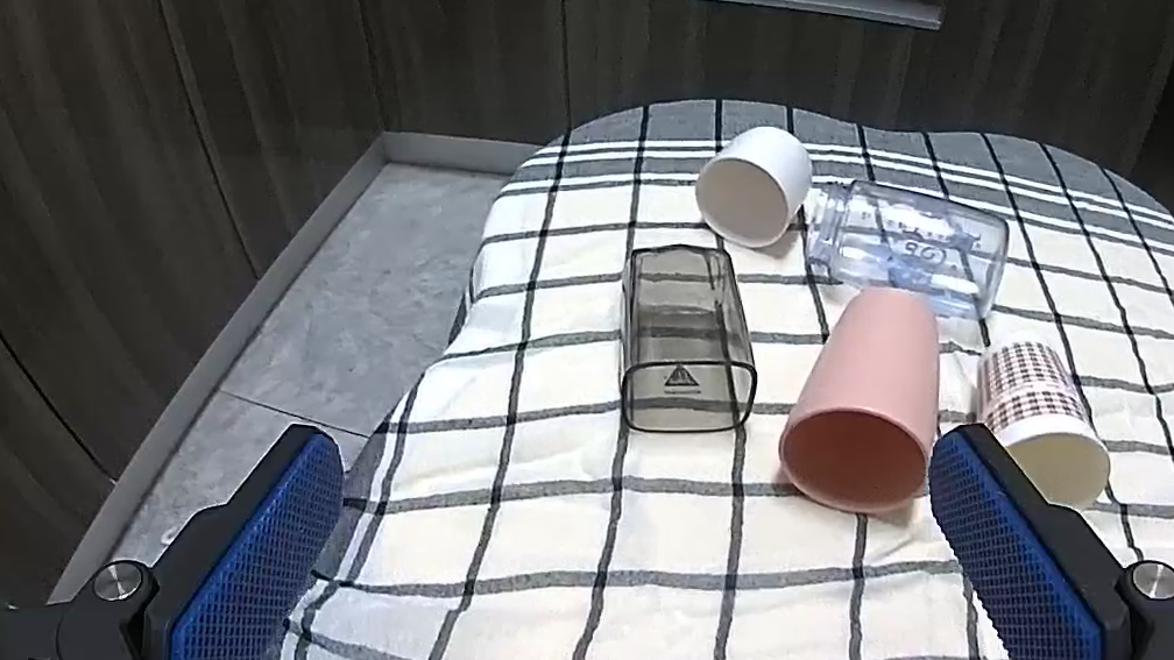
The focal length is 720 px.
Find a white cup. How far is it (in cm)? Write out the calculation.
Position in the image: (752, 201)
Edge pixels: (715, 230), (801, 143)
Size in pixels = sqrt((801 - 715)**2 + (230 - 143)**2) = 122 px
Actual size ~ 8.4 cm
Distance from the camera = focal length * actual size / size in pixels = 720 * 8.4 / 122 = 49.6 cm
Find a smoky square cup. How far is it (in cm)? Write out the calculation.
Position in the image: (686, 341)
Edge pixels: (688, 246), (688, 433)
Size in pixels = 433 - 246 = 187 px
Actual size ~ 10.6 cm
Distance from the camera = focal length * actual size / size in pixels = 720 * 10.6 / 187 = 40.8 cm
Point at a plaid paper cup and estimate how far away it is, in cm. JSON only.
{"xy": [1041, 417], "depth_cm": 28.8}
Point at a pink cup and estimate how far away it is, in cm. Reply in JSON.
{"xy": [861, 417], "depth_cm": 32.2}
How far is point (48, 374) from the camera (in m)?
0.59
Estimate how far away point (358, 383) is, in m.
0.99
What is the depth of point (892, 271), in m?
0.42
